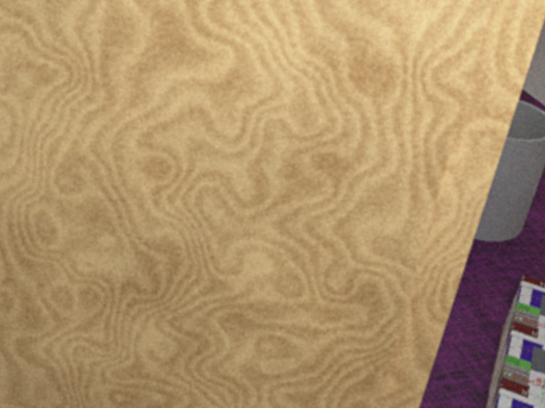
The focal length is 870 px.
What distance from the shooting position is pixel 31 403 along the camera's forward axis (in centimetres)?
30.7

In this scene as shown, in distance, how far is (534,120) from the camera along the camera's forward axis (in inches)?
28.12

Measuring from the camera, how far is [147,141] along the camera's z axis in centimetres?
24.5

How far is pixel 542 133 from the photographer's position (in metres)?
0.707

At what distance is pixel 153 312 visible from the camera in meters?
0.279

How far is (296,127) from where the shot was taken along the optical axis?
9.39 inches
